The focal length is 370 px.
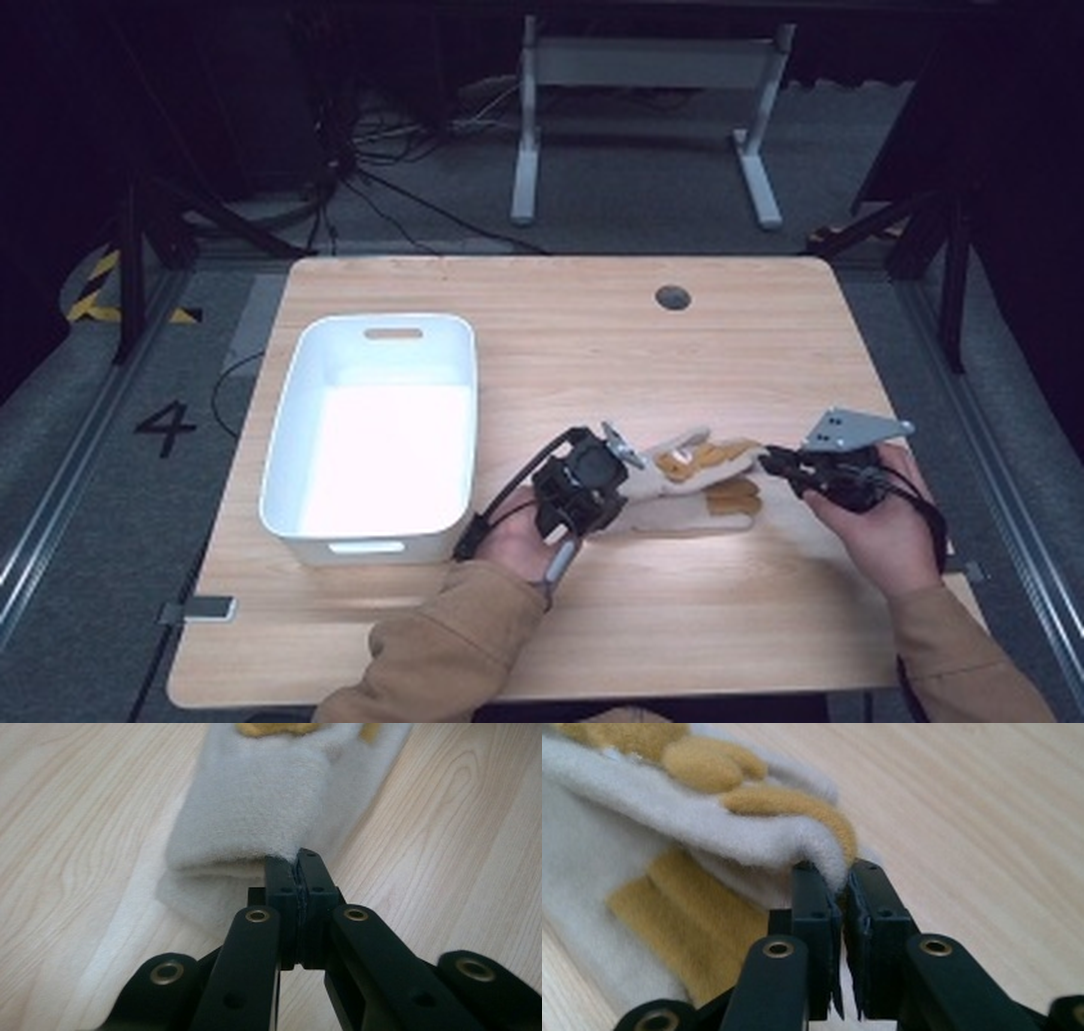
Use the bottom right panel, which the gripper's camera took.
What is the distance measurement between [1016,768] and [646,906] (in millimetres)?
237

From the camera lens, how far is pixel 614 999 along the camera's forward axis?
102 mm

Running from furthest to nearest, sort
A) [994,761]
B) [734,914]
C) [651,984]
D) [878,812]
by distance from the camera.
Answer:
1. [994,761]
2. [878,812]
3. [734,914]
4. [651,984]

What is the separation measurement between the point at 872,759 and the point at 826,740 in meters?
0.030

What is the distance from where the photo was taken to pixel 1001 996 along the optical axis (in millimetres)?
57

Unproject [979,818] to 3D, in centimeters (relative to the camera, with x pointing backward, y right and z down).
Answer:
(-21.1, 9.4, -3.3)

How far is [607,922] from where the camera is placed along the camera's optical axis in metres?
0.111

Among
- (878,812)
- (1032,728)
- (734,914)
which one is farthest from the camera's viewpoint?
(1032,728)

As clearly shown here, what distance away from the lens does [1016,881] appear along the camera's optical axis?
0.193 m

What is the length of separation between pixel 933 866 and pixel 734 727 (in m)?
0.135

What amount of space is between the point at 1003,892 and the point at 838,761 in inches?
4.42

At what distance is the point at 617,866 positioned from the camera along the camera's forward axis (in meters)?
0.121

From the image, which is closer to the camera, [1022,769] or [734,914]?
[734,914]

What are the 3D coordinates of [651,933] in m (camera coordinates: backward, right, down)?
(-0.110, -0.048, 0.017)

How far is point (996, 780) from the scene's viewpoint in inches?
9.05

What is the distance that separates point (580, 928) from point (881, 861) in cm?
12.8

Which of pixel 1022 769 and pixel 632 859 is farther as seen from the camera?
pixel 1022 769

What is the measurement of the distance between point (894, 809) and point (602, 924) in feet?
0.496

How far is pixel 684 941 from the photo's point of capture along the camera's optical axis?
0.111 m

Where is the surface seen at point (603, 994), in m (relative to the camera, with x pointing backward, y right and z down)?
(-0.104, -0.060, 0.033)

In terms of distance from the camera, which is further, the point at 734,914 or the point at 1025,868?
the point at 1025,868

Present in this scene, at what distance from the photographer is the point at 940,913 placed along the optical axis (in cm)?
17.5

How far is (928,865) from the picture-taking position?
0.187m
